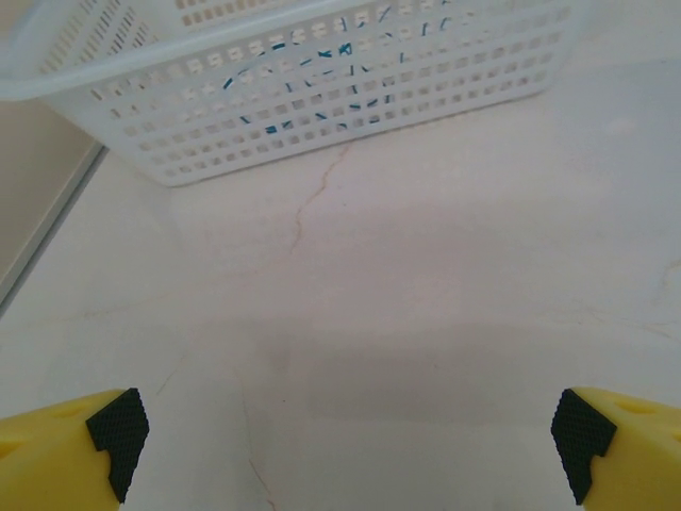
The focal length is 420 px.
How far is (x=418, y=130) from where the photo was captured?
0.276 metres

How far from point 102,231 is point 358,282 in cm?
18.4

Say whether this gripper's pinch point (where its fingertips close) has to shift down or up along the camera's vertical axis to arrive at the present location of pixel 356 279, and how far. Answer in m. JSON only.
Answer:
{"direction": "up", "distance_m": 0.022}

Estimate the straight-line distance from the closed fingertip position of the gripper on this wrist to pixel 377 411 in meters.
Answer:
0.087

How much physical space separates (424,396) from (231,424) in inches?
3.34

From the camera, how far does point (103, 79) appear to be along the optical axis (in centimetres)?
18.9

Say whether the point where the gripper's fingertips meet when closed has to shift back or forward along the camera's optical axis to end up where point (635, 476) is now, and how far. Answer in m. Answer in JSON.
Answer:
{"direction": "back", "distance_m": 0.024}

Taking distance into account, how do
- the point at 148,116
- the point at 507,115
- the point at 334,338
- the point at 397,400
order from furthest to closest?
the point at 507,115, the point at 148,116, the point at 334,338, the point at 397,400

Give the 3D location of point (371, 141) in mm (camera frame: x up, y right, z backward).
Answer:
(76, 21, -279)

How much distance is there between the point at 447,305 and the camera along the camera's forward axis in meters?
0.197

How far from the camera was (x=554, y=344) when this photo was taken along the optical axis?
0.577 feet

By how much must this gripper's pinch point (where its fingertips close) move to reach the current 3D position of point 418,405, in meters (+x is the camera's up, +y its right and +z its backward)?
(-0.027, 0.030, -0.079)

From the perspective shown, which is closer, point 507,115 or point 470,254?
point 470,254

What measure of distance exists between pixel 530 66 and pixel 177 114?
20.5 cm

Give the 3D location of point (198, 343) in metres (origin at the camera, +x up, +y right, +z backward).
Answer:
(-0.045, -0.072, -0.212)

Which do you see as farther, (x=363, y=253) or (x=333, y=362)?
(x=363, y=253)

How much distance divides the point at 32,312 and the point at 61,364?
0.051 metres

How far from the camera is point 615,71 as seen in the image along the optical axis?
0.898ft

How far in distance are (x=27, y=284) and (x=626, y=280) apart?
33.8 centimetres

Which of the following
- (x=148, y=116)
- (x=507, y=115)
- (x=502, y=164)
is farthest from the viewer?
(x=507, y=115)

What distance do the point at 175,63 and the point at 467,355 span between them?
0.612 ft

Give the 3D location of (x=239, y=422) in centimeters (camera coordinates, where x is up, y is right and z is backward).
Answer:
(-7.4, -4.4, -18.3)

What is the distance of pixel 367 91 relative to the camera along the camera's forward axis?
0.238m

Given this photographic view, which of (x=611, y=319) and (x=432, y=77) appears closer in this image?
(x=611, y=319)

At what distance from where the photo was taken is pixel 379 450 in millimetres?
165

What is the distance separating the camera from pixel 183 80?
0.202m

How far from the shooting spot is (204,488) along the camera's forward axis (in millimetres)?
170
